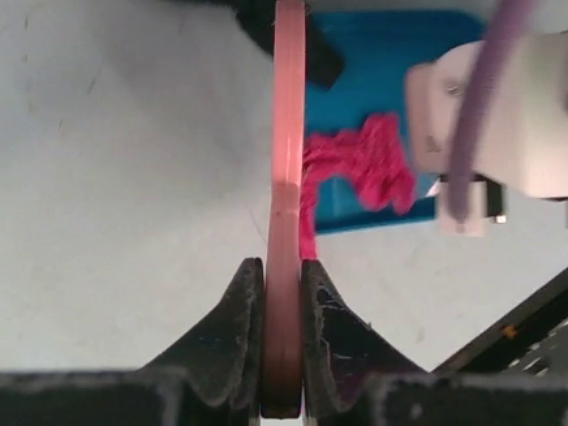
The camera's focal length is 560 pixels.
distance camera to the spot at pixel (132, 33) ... 0.312 metres
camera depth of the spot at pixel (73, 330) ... 0.324 metres
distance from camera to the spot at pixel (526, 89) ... 0.183 metres
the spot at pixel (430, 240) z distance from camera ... 0.347 metres
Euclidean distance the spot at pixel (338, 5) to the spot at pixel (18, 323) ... 0.259 metres
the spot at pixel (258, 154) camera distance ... 0.327 metres
